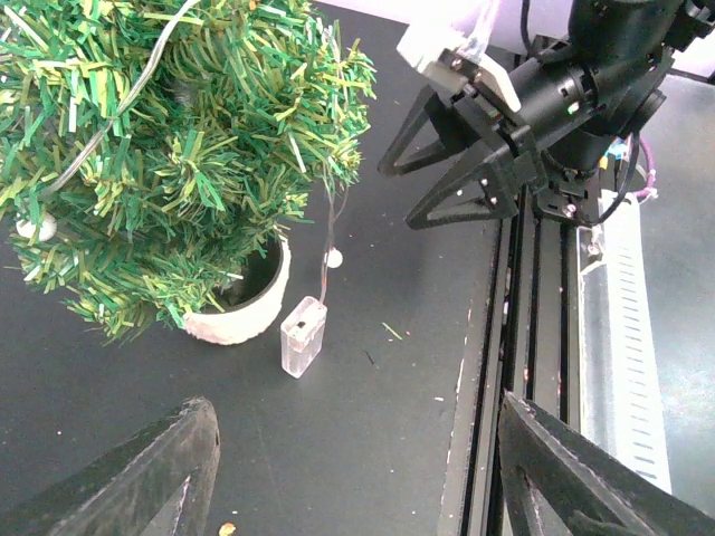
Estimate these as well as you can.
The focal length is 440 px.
Query: Does the tree located at x=169, y=146 fall at a range of less than 73 mm from the camera? Return a boolean.
Result: false
Query: What is the distance between the camera and point x=210, y=219 in mm? Tell me briefly.
Result: Close to 200 mm.
Query: what is distance of point x=441, y=284 to the camera
Report lengths in mm. Tell me briefly.
Result: Somewhere near 417 mm.
